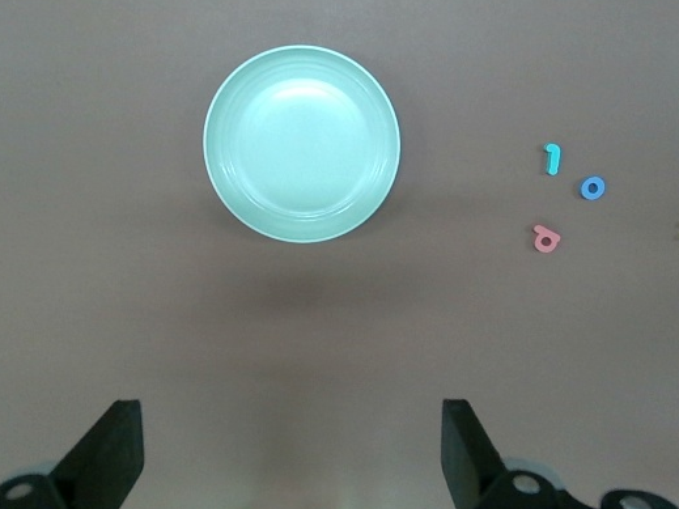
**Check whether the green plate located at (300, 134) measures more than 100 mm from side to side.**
yes

